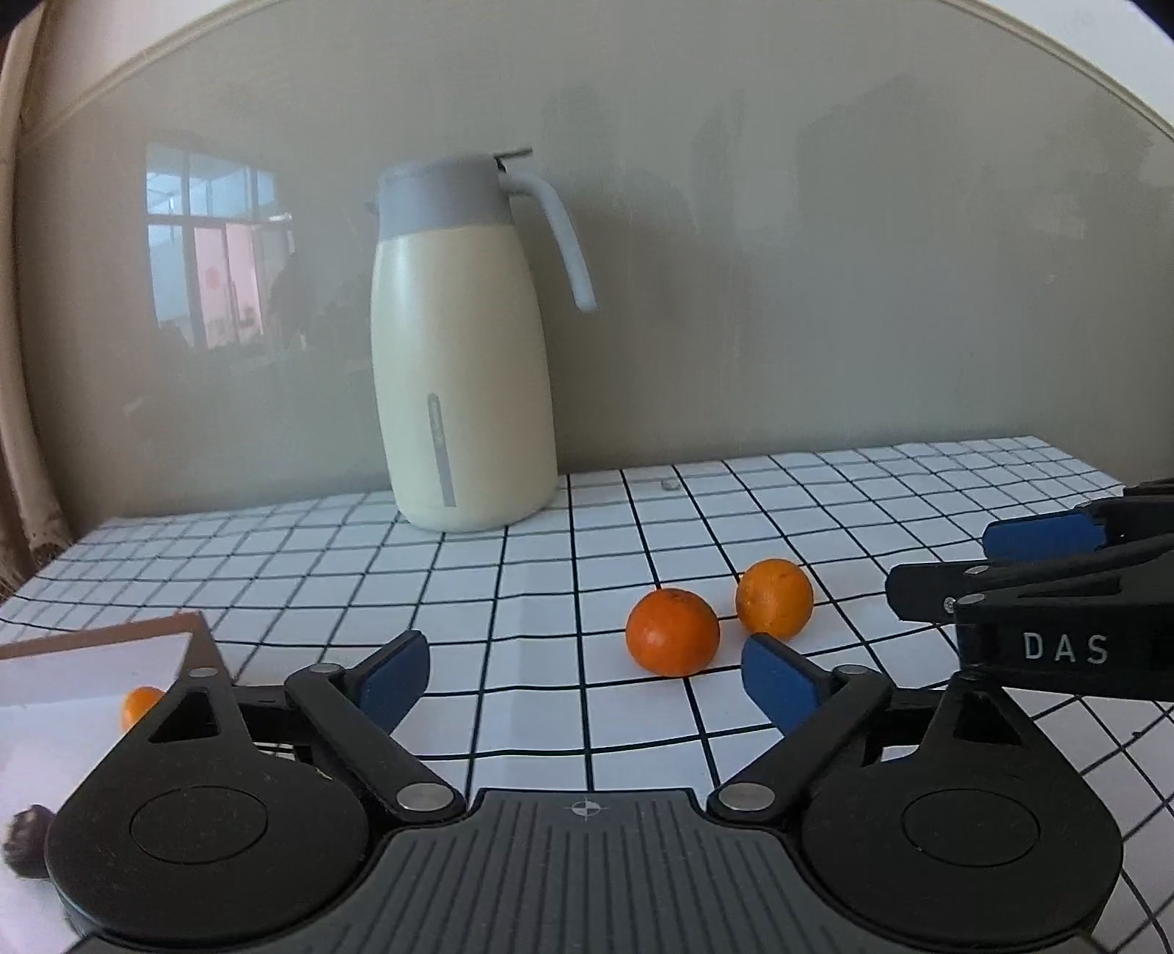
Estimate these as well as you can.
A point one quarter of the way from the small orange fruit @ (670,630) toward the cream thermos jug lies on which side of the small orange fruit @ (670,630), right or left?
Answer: left
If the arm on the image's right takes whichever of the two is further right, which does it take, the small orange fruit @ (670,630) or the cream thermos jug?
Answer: the small orange fruit
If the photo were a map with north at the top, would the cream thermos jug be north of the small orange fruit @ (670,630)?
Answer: yes
